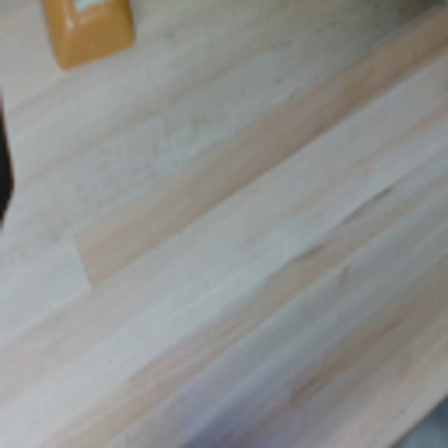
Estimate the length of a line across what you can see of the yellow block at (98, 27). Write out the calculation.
Real span: about 4.4 cm
Edge pixels: (52, 35), (131, 22)
Apparent span = sqrt((131 - 52)^2 + (35 - 22)^2) = 80 px
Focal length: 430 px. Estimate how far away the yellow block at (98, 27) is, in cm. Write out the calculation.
Depth = focal length * real span / apparent span = 430 * 4.4 / 80 = 23.7 cm
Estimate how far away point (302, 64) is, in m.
0.342
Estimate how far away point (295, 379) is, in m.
0.443
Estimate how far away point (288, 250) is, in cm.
39.0
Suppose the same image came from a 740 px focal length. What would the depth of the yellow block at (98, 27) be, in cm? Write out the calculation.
Depth = focal length * real span / apparent span = 740 * 4.4 / 80 = 40.7 cm
